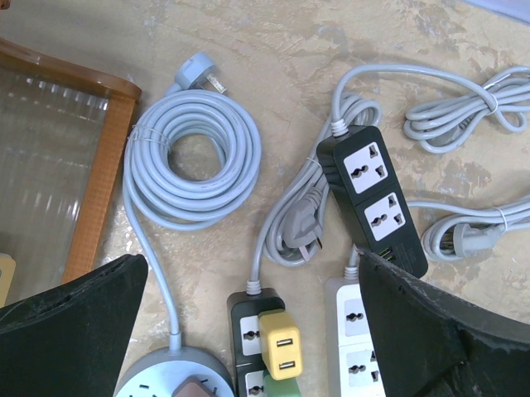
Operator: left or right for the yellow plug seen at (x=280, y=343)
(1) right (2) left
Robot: 1
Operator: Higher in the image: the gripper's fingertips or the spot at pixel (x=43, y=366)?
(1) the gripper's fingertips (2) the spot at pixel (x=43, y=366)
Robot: 1
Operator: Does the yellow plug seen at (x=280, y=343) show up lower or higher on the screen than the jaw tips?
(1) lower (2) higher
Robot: 1
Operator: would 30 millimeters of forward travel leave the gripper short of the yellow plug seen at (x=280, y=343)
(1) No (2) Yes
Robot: 1
